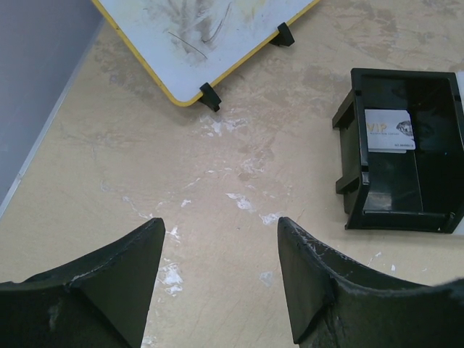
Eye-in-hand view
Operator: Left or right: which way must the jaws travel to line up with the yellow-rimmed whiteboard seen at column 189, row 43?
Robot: Left for the yellow-rimmed whiteboard.
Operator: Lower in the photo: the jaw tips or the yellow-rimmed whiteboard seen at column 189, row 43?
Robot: The jaw tips are lower in the photo.
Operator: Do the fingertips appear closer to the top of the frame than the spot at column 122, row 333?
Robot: Yes.
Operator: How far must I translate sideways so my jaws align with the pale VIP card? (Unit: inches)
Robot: That's 8.5 in right.
